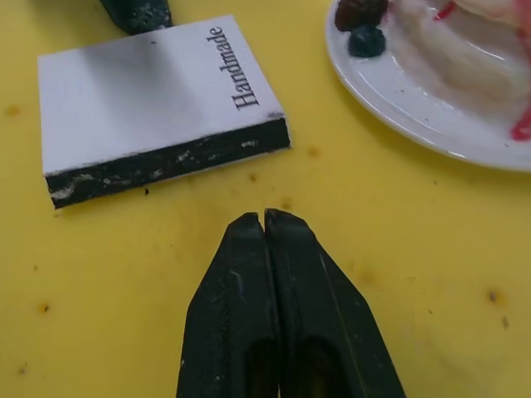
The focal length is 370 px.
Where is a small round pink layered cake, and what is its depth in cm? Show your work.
Pixel: (470, 59)
Edges: (440, 96), (488, 20)
Size in the image = sqrt((488 - 440)^2 + (96 - 20)^2) = 90 px
Physical size ≈ 2.6 cm
Depth = focal length * physical size / size in the image = 370 * 2.6 / 90 = 10.7 cm
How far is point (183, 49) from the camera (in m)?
0.15
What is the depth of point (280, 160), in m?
0.13
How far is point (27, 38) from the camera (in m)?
0.17
